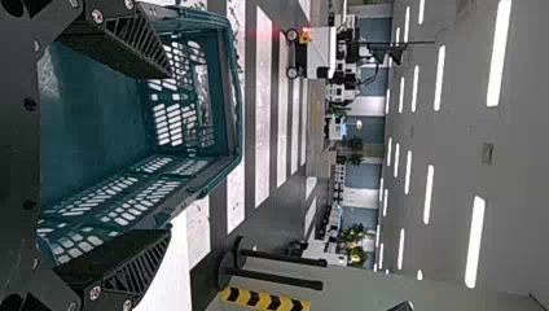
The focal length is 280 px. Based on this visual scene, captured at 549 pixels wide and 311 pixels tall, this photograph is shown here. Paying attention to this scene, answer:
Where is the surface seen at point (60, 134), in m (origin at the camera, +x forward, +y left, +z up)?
(0.312, 0.240, 0.022)

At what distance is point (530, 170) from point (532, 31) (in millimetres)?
1364

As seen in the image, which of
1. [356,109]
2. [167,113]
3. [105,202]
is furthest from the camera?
[356,109]

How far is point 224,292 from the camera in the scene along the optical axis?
2.498 metres

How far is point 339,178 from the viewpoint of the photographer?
45.746ft

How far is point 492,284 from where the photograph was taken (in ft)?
10.227

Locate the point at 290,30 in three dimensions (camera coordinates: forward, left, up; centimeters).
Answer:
(406.1, -23.2, 179.6)

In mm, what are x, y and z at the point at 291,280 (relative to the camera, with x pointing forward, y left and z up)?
(2307, -143, -1042)

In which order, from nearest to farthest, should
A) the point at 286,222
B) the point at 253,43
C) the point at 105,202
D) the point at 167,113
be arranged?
the point at 105,202 < the point at 167,113 < the point at 253,43 < the point at 286,222

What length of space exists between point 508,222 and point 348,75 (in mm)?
6958

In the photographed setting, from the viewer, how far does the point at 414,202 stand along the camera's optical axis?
7034 millimetres

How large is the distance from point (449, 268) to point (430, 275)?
3.537 ft

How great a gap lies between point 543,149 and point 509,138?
0.554m

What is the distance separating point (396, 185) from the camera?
9577mm

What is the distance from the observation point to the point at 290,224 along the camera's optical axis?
5.330 metres

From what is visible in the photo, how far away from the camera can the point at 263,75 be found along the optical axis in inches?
128.82

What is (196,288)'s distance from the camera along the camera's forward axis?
2.076 meters

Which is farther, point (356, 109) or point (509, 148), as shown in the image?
point (356, 109)

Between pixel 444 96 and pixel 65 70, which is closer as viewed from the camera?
pixel 65 70

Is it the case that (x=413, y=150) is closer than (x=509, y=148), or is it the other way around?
(x=509, y=148)

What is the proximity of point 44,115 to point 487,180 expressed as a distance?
4.250m

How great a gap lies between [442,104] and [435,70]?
3.367 feet

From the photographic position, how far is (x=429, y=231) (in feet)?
18.592
